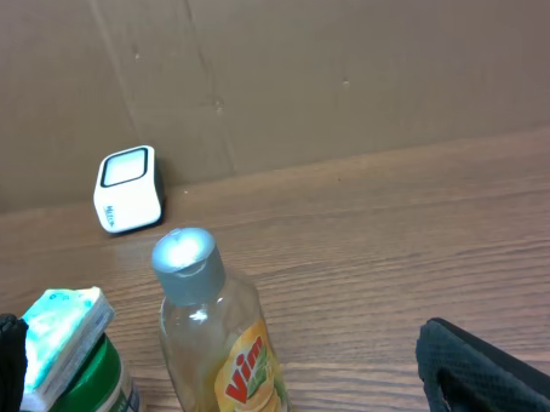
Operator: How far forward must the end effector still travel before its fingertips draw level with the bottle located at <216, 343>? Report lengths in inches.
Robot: 2.6
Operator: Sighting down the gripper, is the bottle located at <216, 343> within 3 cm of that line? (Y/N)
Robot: N
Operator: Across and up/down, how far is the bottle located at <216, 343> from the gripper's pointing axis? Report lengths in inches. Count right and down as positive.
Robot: -0.3, 2.8
